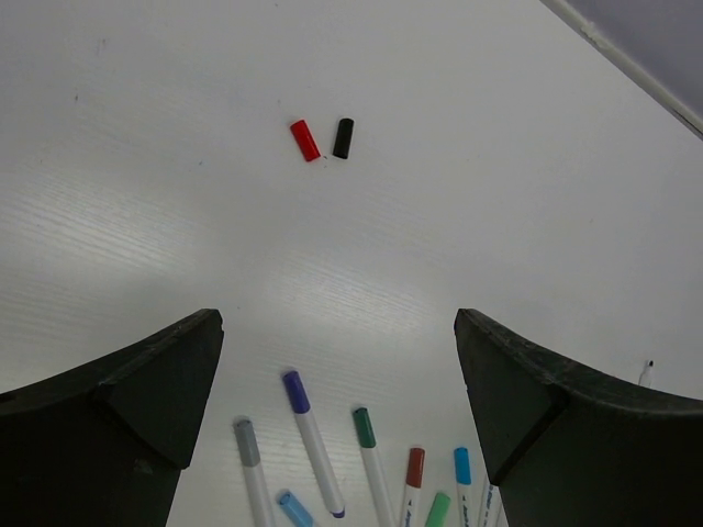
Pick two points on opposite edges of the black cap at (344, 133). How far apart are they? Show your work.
Real span ≈ 3.1 cm
Endpoints: (340, 157), (347, 119)
Span in pixels = √((347 − 340)² + (157 − 119)²) = 39 px
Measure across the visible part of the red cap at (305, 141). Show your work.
Real span ≈ 3.1 cm
Endpoints: (296, 122), (314, 159)
Span in pixels = √((314 − 296)² + (159 − 122)²) = 41 px
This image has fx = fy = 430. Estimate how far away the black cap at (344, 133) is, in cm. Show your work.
Depth = focal length × real span / span in pixels = 430 × 3.1 / 39 = 34.2 cm
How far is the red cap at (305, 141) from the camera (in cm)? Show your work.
Depth = focal length × real span / span in pixels = 430 × 3.1 / 41 = 32.5 cm
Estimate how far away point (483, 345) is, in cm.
11.8
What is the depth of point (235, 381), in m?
0.306
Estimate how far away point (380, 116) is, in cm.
36.2
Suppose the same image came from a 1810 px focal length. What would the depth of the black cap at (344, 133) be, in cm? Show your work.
Depth = focal length × real span / span in pixels = 1810 × 3.1 / 39 = 143.9 cm
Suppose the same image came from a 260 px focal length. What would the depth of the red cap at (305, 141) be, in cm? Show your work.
Depth = focal length × real span / span in pixels = 260 × 3.1 / 41 = 19.7 cm
